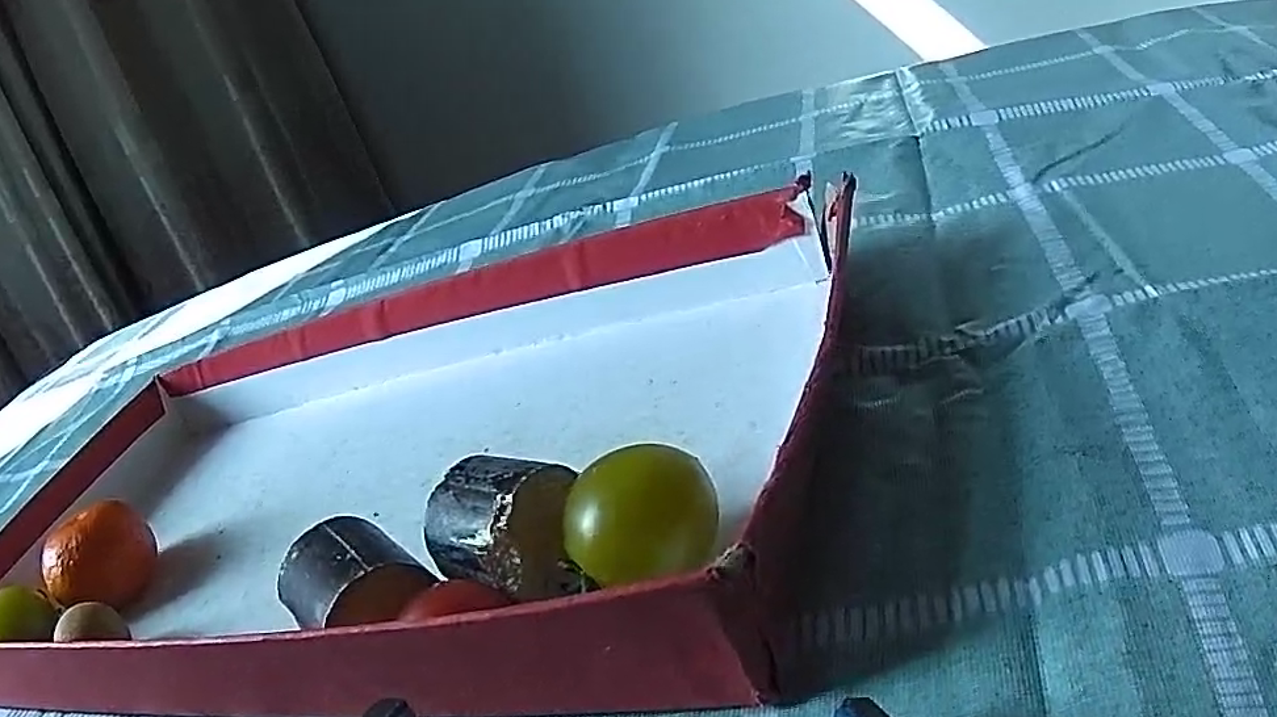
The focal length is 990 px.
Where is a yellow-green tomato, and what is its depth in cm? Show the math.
Pixel: (639, 518)
Endpoints: (564, 526), (716, 497)
Span in pixels = √((716 − 564)² + (526 − 497)²) = 155 px
True span ≈ 3.3 cm
Distance = focal length × true span ÷ span in pixels = 990 × 3.3 ÷ 155 = 21.1 cm
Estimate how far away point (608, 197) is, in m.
0.519
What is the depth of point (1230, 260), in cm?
24.8
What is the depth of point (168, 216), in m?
1.065
